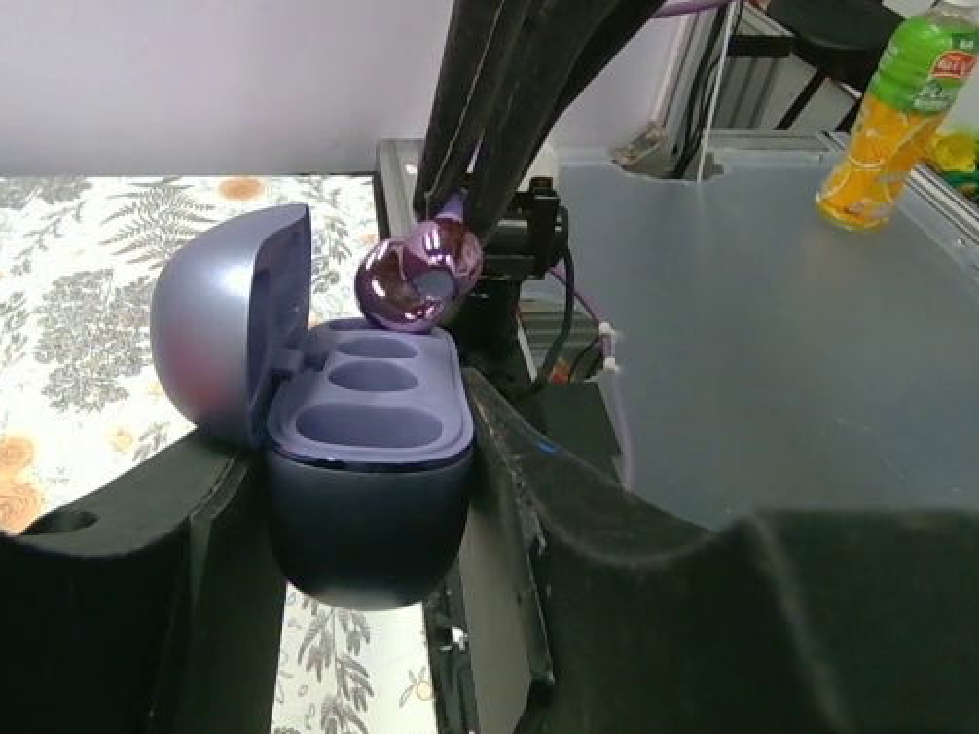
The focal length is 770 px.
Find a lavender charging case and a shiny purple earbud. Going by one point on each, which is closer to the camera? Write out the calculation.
Lavender charging case: at (355, 415), depth ≈ 10.0 cm
Shiny purple earbud: at (407, 281), depth ≈ 12.4 cm
Compare the depths: 10.0 < 12.4
Closer to the camera: lavender charging case
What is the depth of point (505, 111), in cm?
11.2
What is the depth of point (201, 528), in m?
0.07
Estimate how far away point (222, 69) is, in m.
0.71
